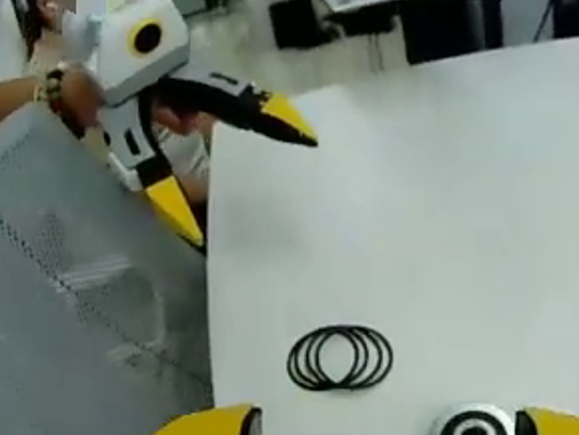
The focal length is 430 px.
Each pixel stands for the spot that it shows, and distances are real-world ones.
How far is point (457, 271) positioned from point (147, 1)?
282 mm

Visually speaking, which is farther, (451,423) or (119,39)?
(119,39)

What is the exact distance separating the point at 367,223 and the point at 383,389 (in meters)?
0.146

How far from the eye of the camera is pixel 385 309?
0.844 ft

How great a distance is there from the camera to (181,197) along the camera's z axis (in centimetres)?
26.6

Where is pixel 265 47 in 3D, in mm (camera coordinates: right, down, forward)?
(-273, -1547, 3691)

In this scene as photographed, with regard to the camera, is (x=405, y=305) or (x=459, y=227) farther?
(x=459, y=227)

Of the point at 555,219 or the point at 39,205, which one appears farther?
the point at 555,219

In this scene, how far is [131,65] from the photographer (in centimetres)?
27.0

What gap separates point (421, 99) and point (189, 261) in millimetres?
331

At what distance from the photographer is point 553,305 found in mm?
216

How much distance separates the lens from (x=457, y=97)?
46.9 cm

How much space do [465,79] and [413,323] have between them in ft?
1.306

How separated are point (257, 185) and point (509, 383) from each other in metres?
0.297

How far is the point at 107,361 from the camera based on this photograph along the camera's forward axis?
237 mm

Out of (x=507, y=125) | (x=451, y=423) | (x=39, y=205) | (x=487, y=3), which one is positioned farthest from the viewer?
(x=487, y=3)

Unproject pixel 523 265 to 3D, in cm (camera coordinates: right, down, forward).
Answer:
(15.2, 3.3, 24.7)

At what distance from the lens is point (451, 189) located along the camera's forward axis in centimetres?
33.3

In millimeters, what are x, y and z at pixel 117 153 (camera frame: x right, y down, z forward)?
(-123, -43, 279)

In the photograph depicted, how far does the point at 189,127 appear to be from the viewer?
34.6cm

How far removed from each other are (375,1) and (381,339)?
0.533m

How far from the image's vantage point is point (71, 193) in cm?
27.0

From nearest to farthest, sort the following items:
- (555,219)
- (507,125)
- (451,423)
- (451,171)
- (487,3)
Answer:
(451,423), (555,219), (451,171), (507,125), (487,3)
